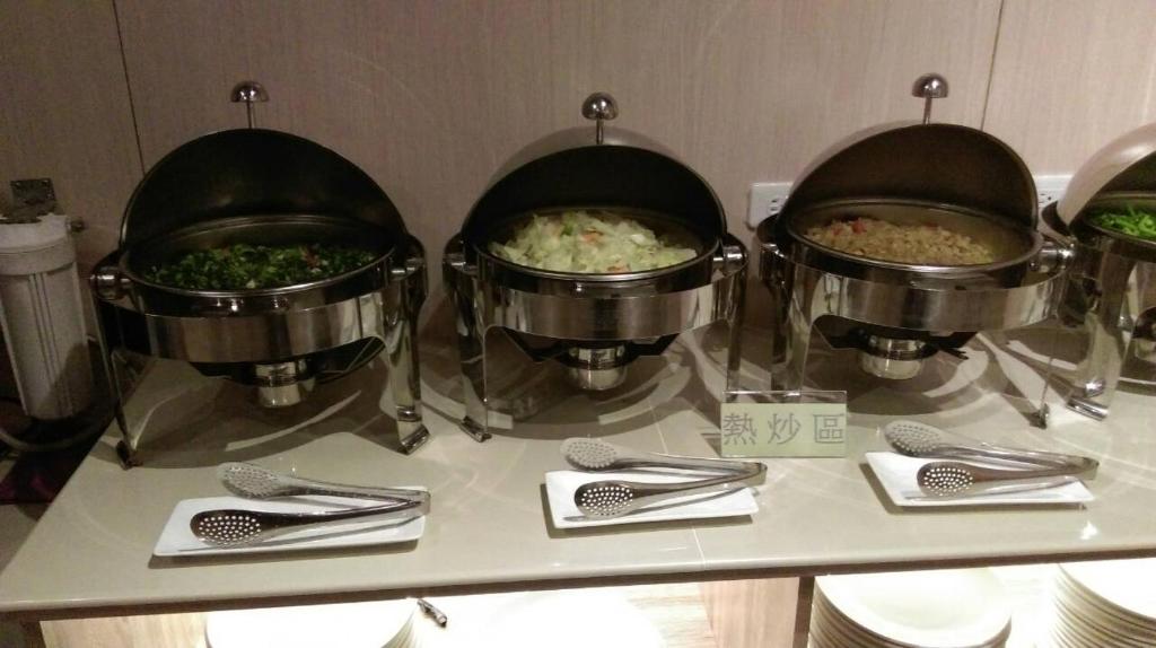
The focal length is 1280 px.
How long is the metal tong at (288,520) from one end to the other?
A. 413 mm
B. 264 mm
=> B
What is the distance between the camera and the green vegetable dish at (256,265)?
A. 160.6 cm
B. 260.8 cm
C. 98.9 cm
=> A
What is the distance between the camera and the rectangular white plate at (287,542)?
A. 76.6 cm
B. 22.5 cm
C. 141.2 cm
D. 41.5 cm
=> C
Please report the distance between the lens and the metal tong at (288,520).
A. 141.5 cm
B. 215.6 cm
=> A
